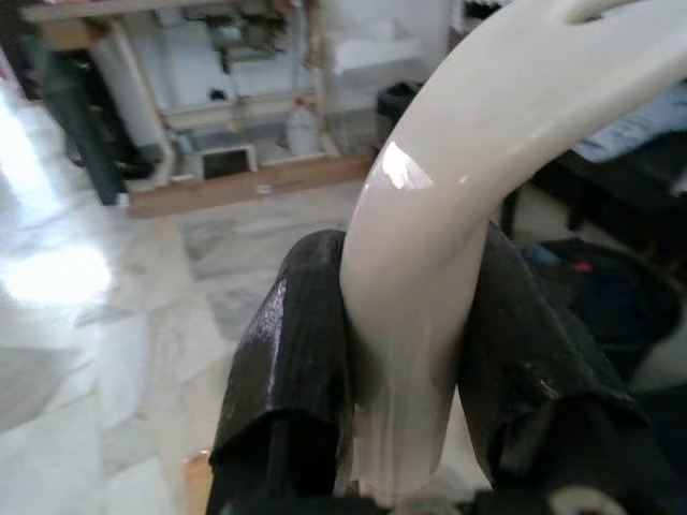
**Need the farther of the spot at pixel <383, 392> and the spot at pixel <653, 120> from the camera.**
the spot at pixel <653, 120>

**Need the farther of the spot at pixel <114, 390> and the spot at pixel <433, 296> from the camera.**
the spot at pixel <114, 390>

**Need the farther of the spot at pixel <102, 353> and the spot at pixel <670, 147> from the camera.**
the spot at pixel <102, 353>

